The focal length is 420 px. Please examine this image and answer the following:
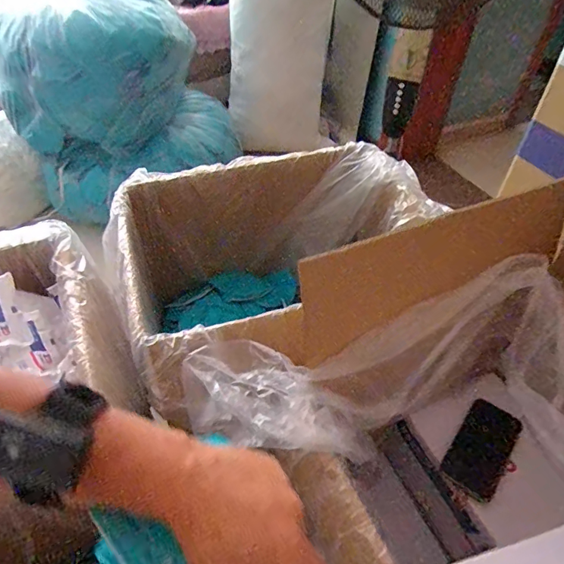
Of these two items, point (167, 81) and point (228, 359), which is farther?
point (167, 81)

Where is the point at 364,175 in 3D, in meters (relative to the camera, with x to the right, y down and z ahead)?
(0.182, -0.238, 0.941)

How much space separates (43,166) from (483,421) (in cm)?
161.1

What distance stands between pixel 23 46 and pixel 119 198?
804 mm

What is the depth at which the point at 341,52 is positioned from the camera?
2.02 metres

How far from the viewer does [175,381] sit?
600 millimetres

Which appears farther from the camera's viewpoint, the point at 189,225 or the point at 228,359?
the point at 189,225

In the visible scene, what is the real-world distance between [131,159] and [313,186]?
2.899 feet

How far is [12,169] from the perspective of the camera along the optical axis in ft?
5.06

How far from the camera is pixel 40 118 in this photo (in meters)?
1.37

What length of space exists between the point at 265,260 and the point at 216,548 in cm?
83.5

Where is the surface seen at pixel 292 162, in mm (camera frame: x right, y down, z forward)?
(22, -275, 955)

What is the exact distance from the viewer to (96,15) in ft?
3.84

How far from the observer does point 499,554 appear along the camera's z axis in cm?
45.9

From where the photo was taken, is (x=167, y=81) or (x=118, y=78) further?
(x=167, y=81)

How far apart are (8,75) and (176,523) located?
1.66 metres

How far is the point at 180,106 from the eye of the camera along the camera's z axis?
5.192ft

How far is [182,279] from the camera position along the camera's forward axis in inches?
41.25

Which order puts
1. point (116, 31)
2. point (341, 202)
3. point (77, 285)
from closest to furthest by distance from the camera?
point (77, 285), point (341, 202), point (116, 31)

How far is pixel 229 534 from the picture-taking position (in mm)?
276

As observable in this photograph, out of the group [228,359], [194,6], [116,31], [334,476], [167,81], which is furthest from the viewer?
[194,6]

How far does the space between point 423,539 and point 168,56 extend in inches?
60.52

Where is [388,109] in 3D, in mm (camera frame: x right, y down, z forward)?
(269, -442, 1082)
